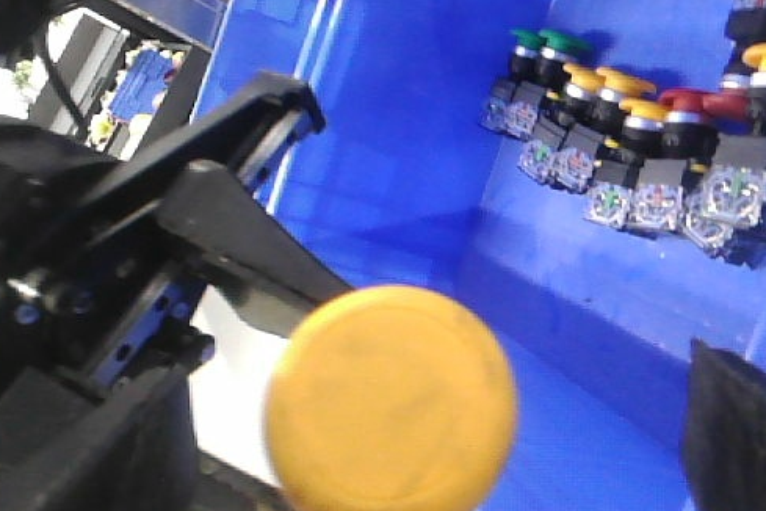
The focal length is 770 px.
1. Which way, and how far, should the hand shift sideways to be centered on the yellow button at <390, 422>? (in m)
Left by 0.007 m
